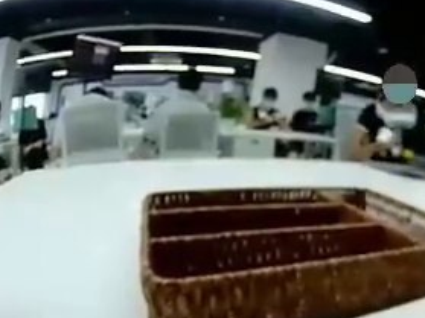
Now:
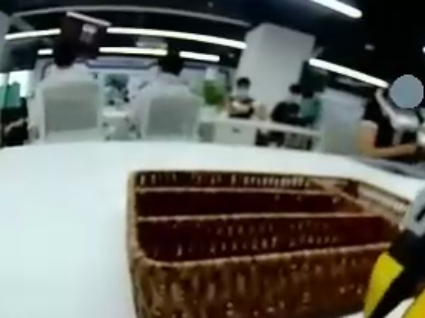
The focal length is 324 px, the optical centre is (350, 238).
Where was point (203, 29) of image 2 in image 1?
[216, 43]
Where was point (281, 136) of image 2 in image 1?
[300, 144]
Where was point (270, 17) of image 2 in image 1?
[281, 27]
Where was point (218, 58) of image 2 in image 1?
[234, 70]
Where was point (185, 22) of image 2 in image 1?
[197, 36]
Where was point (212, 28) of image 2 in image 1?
[225, 41]
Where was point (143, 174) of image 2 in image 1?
[158, 195]
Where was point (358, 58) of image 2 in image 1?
[372, 62]
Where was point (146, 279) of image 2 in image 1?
[156, 294]
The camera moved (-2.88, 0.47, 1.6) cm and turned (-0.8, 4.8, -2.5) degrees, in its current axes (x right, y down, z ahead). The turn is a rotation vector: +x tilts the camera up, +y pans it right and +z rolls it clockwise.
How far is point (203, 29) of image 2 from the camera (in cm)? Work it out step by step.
In image 1: (216, 43)
Lens distortion: too large to triangulate
Depth by eye ~ 320.3 cm
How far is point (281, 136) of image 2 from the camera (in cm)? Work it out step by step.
In image 1: (300, 144)
Lens distortion: too large to triangulate
Depth by eye ~ 280.4 cm
